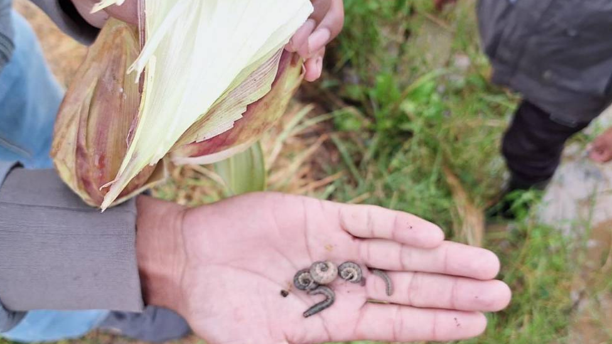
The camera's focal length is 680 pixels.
the dried husk leaf at (100,118)–the ribbed cuff at (61,248) distance	10 cm
